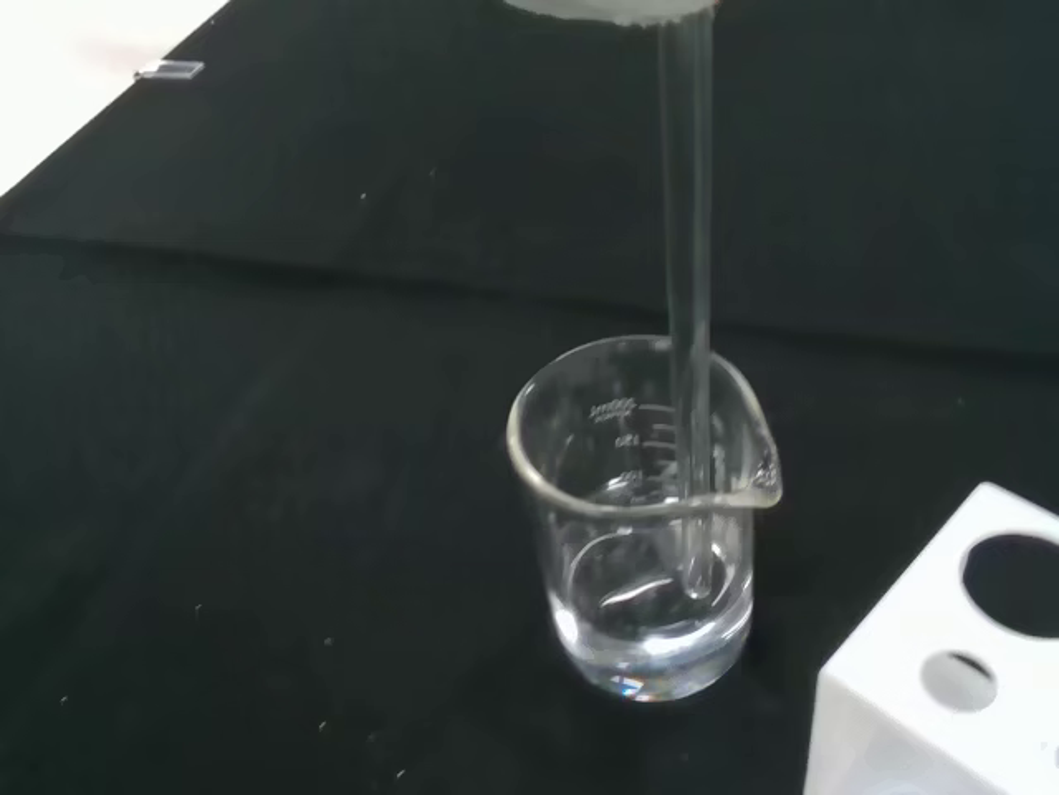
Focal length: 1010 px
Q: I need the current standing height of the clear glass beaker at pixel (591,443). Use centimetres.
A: 10.1
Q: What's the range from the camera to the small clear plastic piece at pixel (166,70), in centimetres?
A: 69.0
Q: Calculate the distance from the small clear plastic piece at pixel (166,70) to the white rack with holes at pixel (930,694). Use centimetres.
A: 64.5
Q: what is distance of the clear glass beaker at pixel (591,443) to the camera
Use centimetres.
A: 30.9
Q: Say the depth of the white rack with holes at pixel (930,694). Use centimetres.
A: 21.8
